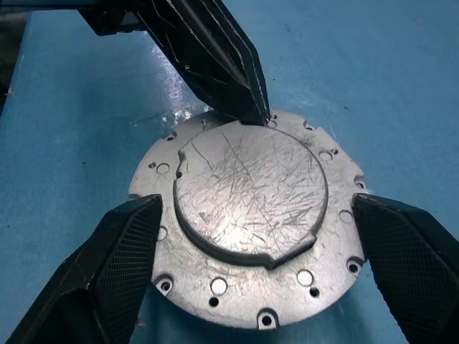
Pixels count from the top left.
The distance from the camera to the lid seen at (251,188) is 10cm.
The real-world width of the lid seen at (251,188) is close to 5cm.
